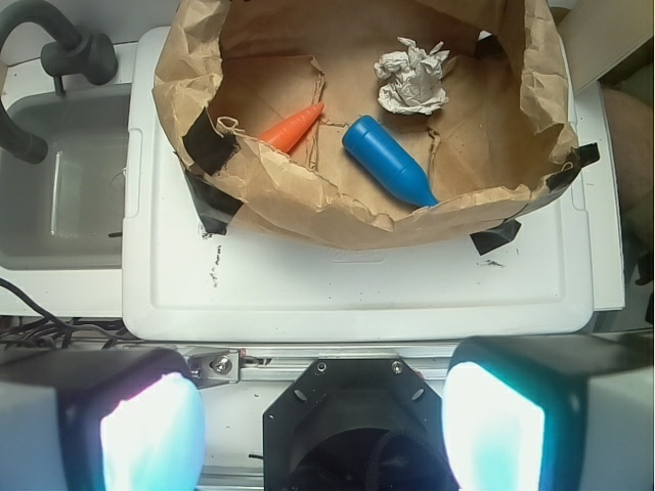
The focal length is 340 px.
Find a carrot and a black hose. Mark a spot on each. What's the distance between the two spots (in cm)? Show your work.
Carrot: pixel (291, 129), depth ≈ 28.1 cm
Black hose: pixel (64, 42), depth ≈ 27.8 cm
Difference in the image plane ≈ 22.4 cm
Depth difference = 28.1 − 27.8 = 0.3 cm
Distance = √(difference in the image plane² + depth difference²) = √(22.4² + 0.3²) = 22.4 cm
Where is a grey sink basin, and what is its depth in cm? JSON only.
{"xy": [62, 188], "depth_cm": 34.4}
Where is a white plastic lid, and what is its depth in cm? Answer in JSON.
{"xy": [348, 291], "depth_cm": 28.7}
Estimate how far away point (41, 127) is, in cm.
33.9
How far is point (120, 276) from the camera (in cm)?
30.0
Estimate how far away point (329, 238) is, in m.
0.195
